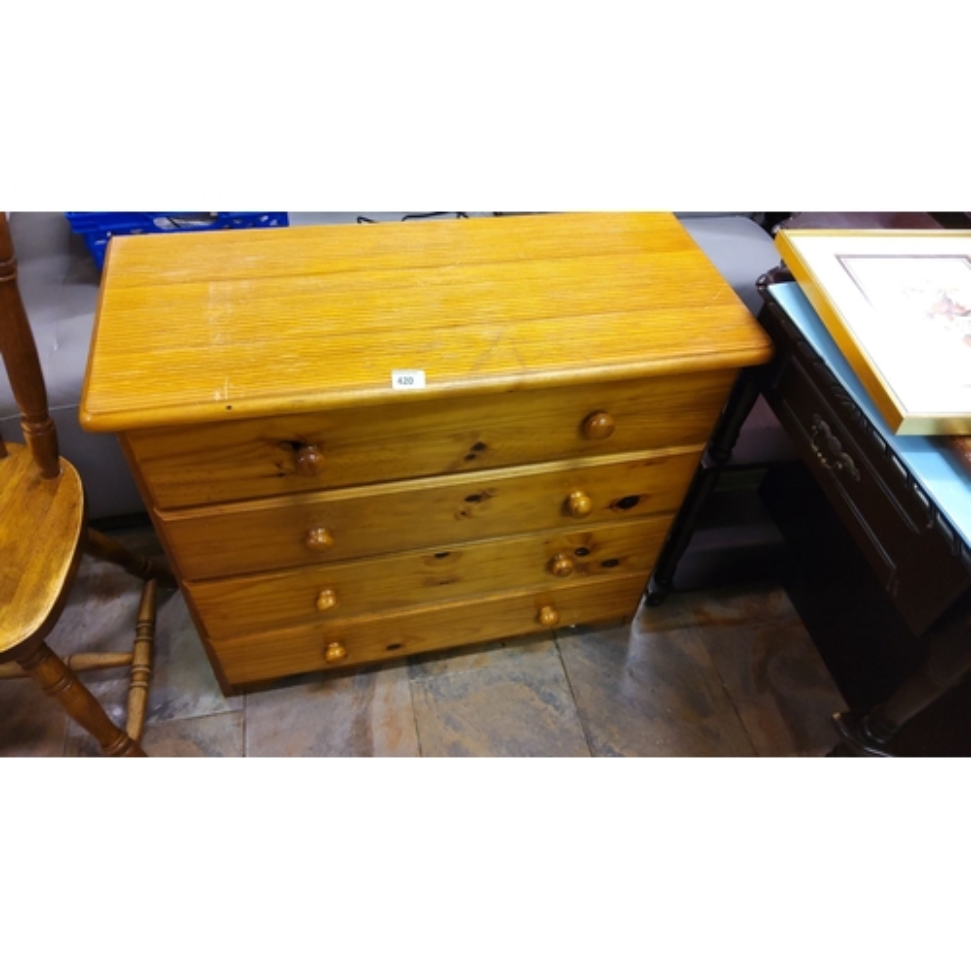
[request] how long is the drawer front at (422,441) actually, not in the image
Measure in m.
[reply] 0.73
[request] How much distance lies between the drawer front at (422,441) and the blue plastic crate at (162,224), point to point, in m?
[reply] 0.64
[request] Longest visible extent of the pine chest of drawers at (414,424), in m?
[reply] 0.87
